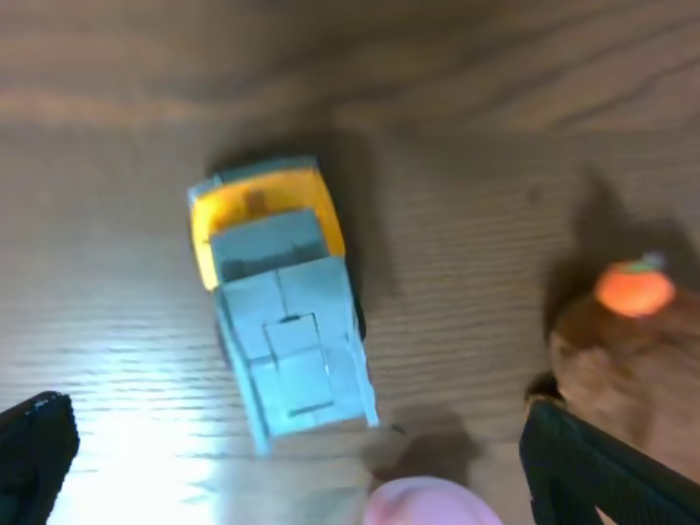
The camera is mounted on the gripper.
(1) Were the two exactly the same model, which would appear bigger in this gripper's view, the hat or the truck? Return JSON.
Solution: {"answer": "the truck"}
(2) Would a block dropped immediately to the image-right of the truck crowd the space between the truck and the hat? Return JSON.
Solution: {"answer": "yes"}
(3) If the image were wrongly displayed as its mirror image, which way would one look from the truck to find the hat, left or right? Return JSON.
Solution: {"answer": "left"}
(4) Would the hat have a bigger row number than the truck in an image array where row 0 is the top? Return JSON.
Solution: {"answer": "yes"}
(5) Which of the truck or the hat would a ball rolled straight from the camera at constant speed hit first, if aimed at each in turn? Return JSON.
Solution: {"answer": "the truck"}
